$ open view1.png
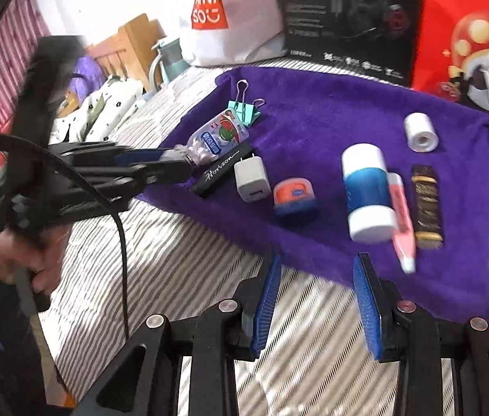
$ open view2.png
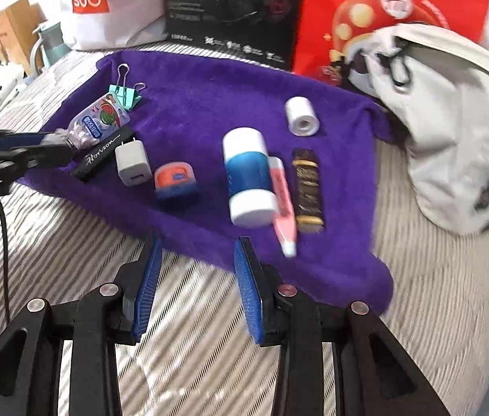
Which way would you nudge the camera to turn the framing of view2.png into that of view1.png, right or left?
Left

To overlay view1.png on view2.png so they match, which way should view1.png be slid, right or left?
Left

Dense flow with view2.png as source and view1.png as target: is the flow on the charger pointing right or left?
Right

